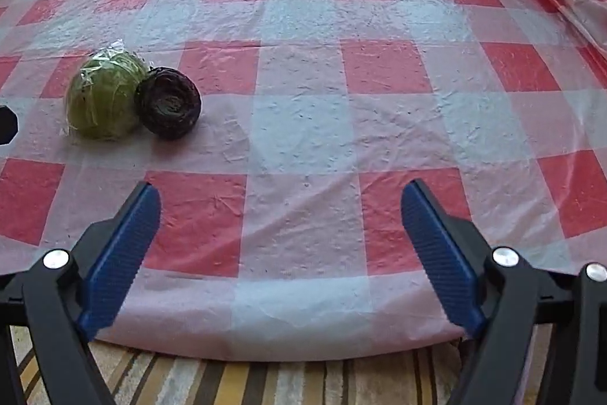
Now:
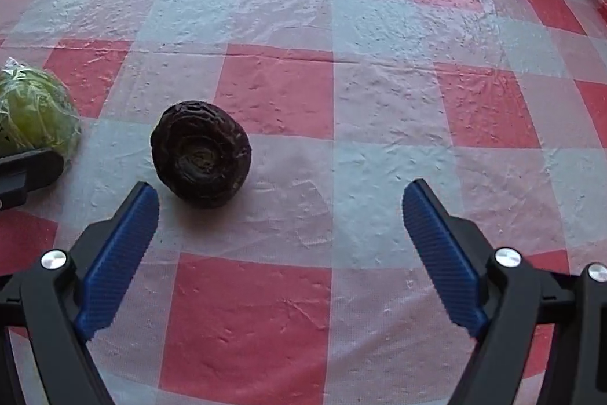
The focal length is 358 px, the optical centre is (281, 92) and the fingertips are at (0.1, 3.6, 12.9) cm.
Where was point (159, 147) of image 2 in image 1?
[143, 95]
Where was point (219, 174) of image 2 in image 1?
[183, 113]
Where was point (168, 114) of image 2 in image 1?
[152, 73]
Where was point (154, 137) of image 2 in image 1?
[139, 89]
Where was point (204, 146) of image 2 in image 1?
[174, 94]
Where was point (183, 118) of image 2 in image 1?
[163, 75]
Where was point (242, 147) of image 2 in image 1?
[197, 99]
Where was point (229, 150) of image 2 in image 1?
[190, 99]
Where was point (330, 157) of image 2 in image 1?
[251, 105]
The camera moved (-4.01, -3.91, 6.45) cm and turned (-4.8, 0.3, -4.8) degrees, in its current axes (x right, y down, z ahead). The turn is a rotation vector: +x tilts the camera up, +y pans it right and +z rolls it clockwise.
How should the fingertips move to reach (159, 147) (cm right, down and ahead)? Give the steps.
Same point in image 1: (143, 95)
Lens distortion: small
With the camera's turn undone = (143, 95) rotated by (4.8, -0.3, 4.8) degrees = (142, 53)
Parallax in y = 53 - 147 = -94 px
Pixels from centre = 53 - 92 = -39 px
Depth = (focal length * move down - pixels from centre * move ahead) / parallax = (358 * (-3.91) - (-39) * 6.45) / (-94) = (-1399.78 - (-251.55)) / (-94) = -1148.23 / (-94) = 12.2 cm
Right of the camera: about -4.4 cm
Down from the camera: about 2.0 cm
Offset = (right, down, depth) - fingertips = (-4.4, 2.0, 12.2) - (0.1, 3.6, 12.9) = (-4.5, -1.6, -0.7) cm
Would closing now pinch that exact spot? maybe
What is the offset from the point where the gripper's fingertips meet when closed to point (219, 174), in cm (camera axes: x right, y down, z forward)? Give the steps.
Same point in image 1: (183, 113)
Lens distortion: small
With the camera's turn undone = (183, 113) rotated by (4.8, -0.3, 4.8) degrees = (181, 75)
Parallax in y = 75 - 174 = -99 px
Pixels from centre = 75 - 92 = -17 px
Depth = (focal length * move down - pixels from centre * move ahead) / parallax = (358 * (-3.91) - (-17) * 6.45) / (-99) = (-1399.78 - (-109.65)) / (-99) = -1290.13 / (-99) = 13.0 cm
Right of the camera = (x - centre x) * depth / focal length = (219 - 281) * 13.0 / 358 = -2.3 cm
Down from the camera = (y - centre y) * depth / focal length = (174 - 92) * 13.0 / 358 = 3.0 cm
Offset = (right, down, depth) - fingertips = (-2.3, 3.0, 13.0) - (0.1, 3.6, 12.9) = (-2.4, -0.6, 0.1) cm
Would closing now pinch that exact spot? maybe
